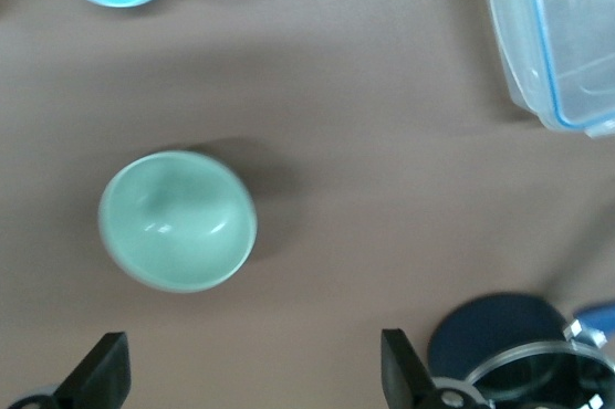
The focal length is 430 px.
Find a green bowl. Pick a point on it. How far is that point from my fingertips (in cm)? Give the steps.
Where the fingertips would meet: pixel (256, 335), depth ≈ 16.4 cm
Green bowl: pixel (177, 219), depth ≈ 41.9 cm
Forward = object depth - fingertip depth = 41.9 - 16.4 = 25.5 cm
Right of the fingertips ≈ -9.4 cm
Down from the fingertips ≈ -2.1 cm
Straight-line distance = √(forward² + right² + down²) = √(25.5² + (-9.4)² + (-2.1)²) = 27.3 cm
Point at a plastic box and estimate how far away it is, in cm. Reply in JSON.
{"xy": [565, 39], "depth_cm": 35.3}
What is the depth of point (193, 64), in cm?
37.8
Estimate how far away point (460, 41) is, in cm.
36.9
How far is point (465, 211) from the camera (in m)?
0.427
